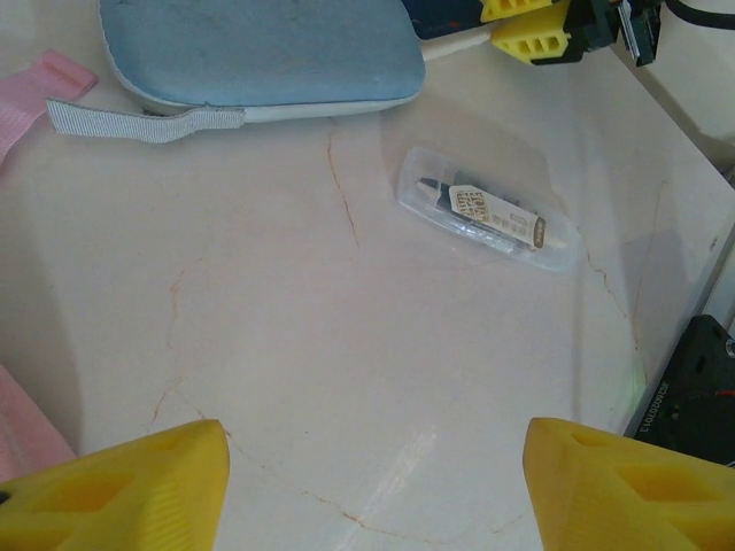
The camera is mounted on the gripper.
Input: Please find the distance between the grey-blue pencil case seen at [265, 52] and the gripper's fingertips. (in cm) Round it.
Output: 21cm
